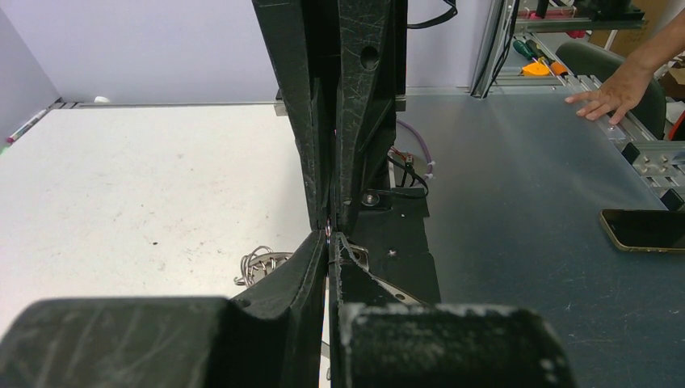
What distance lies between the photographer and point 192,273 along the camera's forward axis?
19.21 inches

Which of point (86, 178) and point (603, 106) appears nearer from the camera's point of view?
point (86, 178)

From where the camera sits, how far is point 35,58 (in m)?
0.818

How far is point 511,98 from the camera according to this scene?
0.781m

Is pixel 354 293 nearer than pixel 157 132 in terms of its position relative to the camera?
Yes

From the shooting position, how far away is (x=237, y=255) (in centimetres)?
50.5

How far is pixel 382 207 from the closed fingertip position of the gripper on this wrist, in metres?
0.411

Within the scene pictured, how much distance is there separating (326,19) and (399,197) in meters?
0.434

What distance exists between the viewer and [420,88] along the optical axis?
2.696ft

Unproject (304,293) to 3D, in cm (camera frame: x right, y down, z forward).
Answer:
(-0.8, 2.3, 8.3)

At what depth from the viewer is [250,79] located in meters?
0.833

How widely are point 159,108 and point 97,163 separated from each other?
0.657 feet

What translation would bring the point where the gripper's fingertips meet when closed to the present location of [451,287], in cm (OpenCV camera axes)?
(15.1, 10.0, 30.7)

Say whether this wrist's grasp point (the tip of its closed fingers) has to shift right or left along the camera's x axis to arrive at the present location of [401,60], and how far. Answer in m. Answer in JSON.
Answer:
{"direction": "right", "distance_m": 0.038}

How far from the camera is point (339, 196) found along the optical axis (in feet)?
0.515

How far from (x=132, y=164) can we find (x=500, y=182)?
67.5cm

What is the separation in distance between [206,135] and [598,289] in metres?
0.714

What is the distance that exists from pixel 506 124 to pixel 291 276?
2.395 feet

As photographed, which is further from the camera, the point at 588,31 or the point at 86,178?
the point at 588,31

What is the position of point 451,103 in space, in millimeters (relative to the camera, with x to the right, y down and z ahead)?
(245, -211, 772)

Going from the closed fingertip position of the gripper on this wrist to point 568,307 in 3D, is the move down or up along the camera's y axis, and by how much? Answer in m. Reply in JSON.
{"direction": "down", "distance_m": 0.119}

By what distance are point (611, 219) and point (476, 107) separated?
35.0cm

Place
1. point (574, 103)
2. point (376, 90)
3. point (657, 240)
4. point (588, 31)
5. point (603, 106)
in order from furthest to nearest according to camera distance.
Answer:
point (588, 31), point (574, 103), point (603, 106), point (657, 240), point (376, 90)

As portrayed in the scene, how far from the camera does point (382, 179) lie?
0.598 m

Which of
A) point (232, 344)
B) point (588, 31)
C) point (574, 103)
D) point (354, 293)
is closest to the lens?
point (232, 344)

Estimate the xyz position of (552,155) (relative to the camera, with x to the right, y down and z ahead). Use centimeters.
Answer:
(39.0, -7.8, 63.6)

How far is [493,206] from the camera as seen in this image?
0.554m
